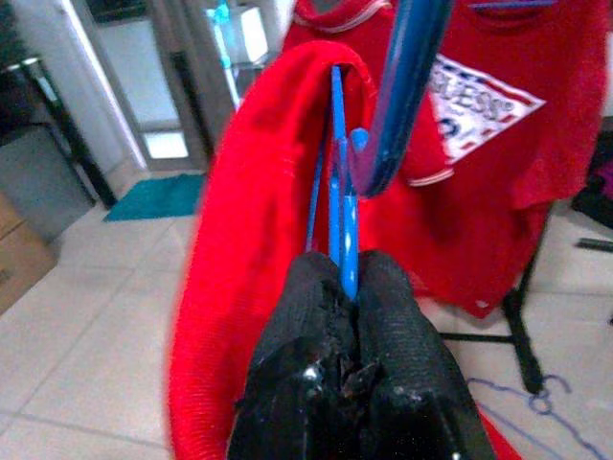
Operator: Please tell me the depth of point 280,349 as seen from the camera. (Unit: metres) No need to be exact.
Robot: The camera is 0.06m from point 280,349.
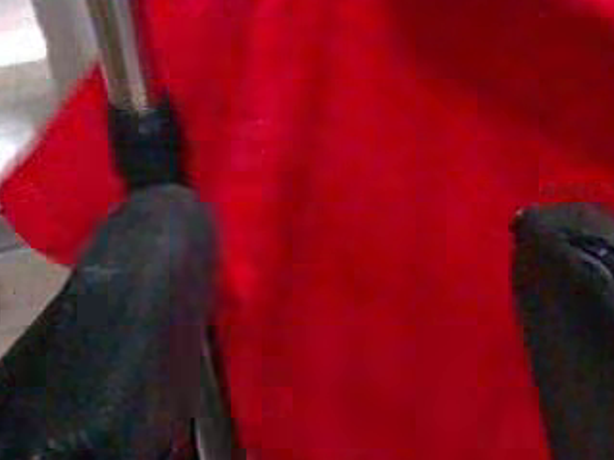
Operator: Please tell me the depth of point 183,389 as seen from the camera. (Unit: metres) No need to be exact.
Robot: The camera is 0.08m from point 183,389.
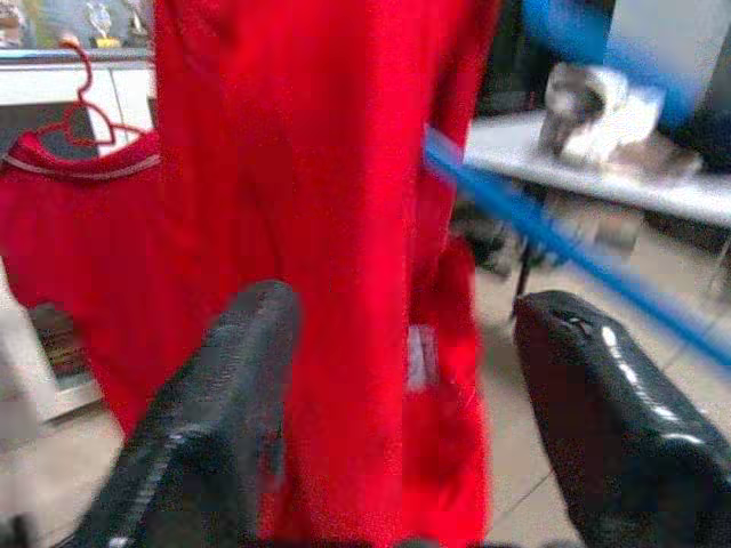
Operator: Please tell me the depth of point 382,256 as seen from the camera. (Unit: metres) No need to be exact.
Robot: The camera is 0.15m from point 382,256.
